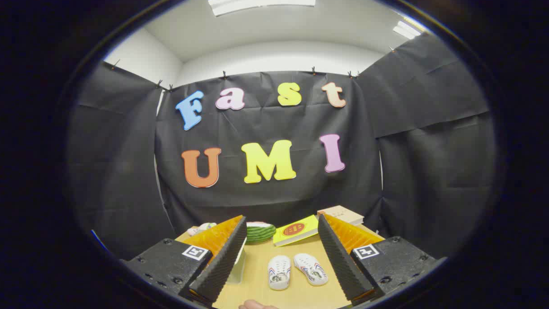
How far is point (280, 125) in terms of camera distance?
1.019m

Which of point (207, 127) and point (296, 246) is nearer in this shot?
point (296, 246)

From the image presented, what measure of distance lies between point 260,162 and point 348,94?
100.7 centimetres

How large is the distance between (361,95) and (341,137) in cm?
55.2

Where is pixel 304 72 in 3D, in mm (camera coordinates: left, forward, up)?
(-259, 1099, 862)

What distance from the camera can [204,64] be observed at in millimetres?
1202

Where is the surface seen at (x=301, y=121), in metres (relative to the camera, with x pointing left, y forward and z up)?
(-0.197, 1.033, 0.277)

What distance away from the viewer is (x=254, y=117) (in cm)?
101.9

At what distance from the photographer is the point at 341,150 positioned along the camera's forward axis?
0.992 metres

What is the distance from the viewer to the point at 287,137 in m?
1.014

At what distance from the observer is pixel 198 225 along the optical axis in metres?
0.896

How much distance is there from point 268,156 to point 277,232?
22.35 inches

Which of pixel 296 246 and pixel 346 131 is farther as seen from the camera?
pixel 346 131

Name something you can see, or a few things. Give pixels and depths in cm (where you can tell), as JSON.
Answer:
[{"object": "light wooden bench", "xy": [300, 294]}, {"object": "pale tan book", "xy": [342, 214], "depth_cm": 68.4}, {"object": "watermelon cushion", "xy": [259, 231], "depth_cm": 65.3}, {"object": "clear see-through plastic storage box", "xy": [238, 265]}]

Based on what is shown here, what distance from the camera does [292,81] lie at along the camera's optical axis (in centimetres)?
108.2

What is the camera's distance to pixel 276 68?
3.758ft

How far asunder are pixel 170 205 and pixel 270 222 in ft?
2.837
